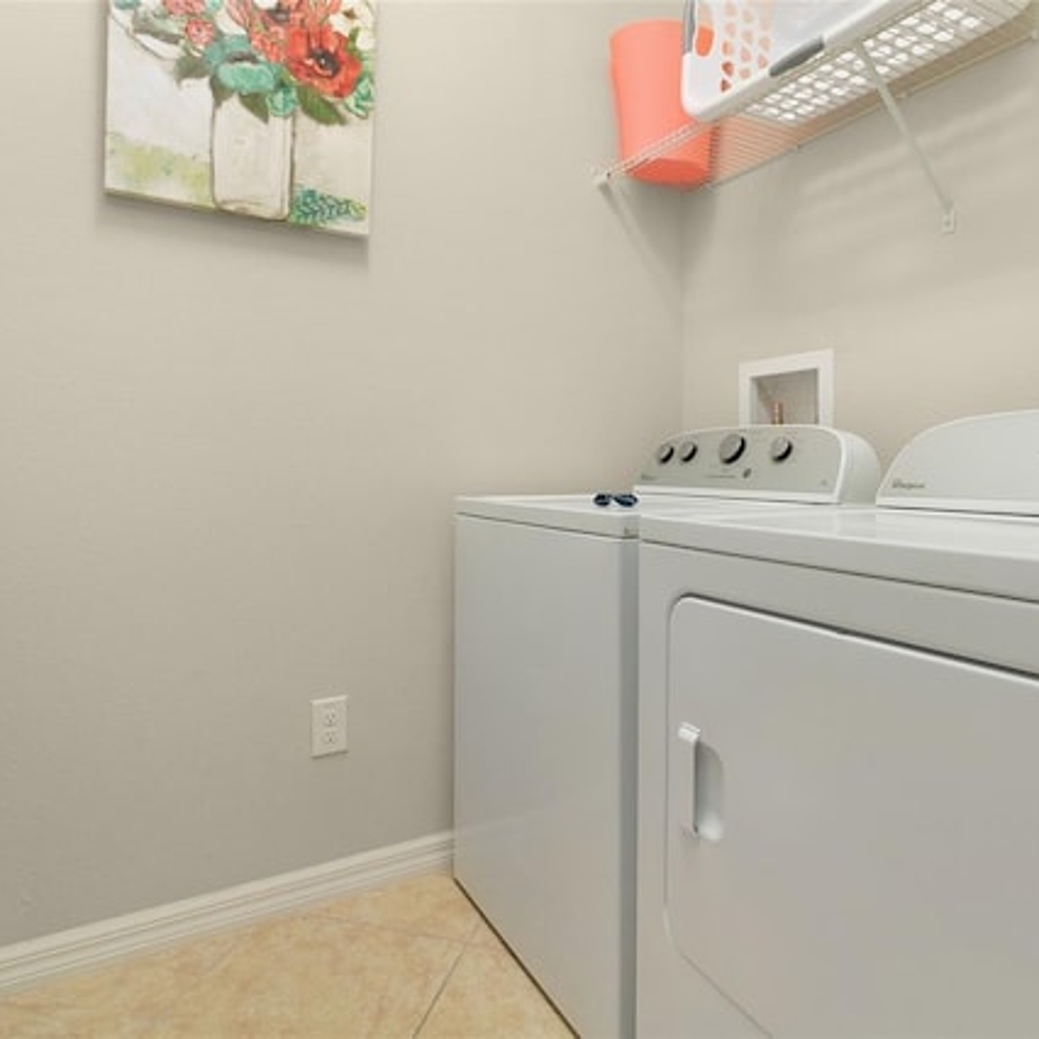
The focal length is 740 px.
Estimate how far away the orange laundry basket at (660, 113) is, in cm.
169.8
